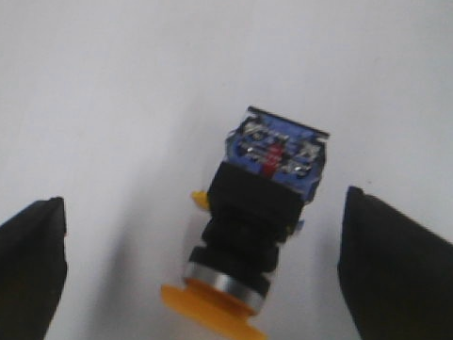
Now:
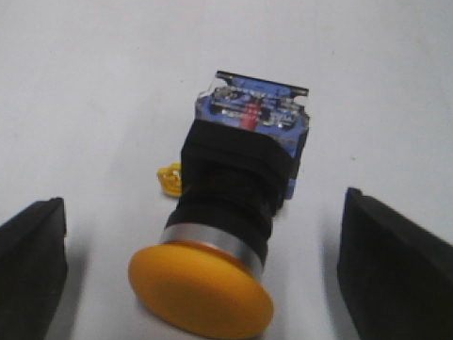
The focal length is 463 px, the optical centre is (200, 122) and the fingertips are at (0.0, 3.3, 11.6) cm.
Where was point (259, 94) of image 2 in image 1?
[282, 136]
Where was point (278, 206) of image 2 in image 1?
[289, 234]
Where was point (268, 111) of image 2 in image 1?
[288, 157]
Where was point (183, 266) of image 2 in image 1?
[192, 313]
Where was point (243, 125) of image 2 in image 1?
[262, 172]
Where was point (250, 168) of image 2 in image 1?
[261, 216]
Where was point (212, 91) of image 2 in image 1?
[241, 129]
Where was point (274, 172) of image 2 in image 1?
[282, 218]
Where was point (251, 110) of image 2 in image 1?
[273, 155]
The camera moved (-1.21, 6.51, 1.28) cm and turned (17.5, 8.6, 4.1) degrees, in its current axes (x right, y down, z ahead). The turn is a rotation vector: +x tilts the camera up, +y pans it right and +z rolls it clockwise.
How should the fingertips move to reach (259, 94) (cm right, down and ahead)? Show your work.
Same point in image 1: (282, 136)
Lens distortion: small
Corrected for the turn = (282, 136) rotated by (-17.5, -8.6, -4.1) degrees = (220, 278)
Disparity in y = 278 - 94 = 184 px
Pixels from centre = 278 - 122 = 156 px
Depth = (focal length * move down - pixels from centre * move ahead) / disparity = (463 * 6.51 - 156 * 1.28) / 184 = (3014.13 - 199.68) / 184 = 2814.45 / 184 = 15.3 cm
Right of the camera = (x - centre x) * depth / focal length = (259 - 200) * 15.3 / 463 = 1.9 cm
Down from the camera = (y - centre y) * depth / focal length = (94 - 122) * 15.3 / 463 = -0.9 cm
Offset = (right, down, depth) - fingertips = (1.9, -0.9, 15.3) - (0.0, 3.3, 11.6) = (1.9, -4.2, 3.7) cm
Between the fingers? no
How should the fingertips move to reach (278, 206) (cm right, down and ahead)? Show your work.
Same point in image 1: (289, 234)
Lens distortion: small
Corrected for the turn = (289, 234) rotated by (-17.5, -8.6, -4.1) degrees = (239, 392)
Disparity in y = 392 - 206 = 186 px
Pixels from centre = 392 - 122 = 270 px
Depth = (focal length * move down - pixels from centre * move ahead) / disparity = (463 * 6.51 - 270 * 1.28) / 186 = (3014.13 - 345.6) / 186 = 2668.53 / 186 = 14.3 cm
Right of the camera = (x - centre x) * depth / focal length = (278 - 200) * 14.3 / 463 = 2.4 cm
Down from the camera = (y - centre y) * depth / focal length = (206 - 122) * 14.3 / 463 = 2.6 cm
Offset = (right, down, depth) - fingertips = (2.4, 2.6, 14.3) - (0.0, 3.3, 11.6) = (2.4, -0.7, 2.7) cm
Between the fingers? no
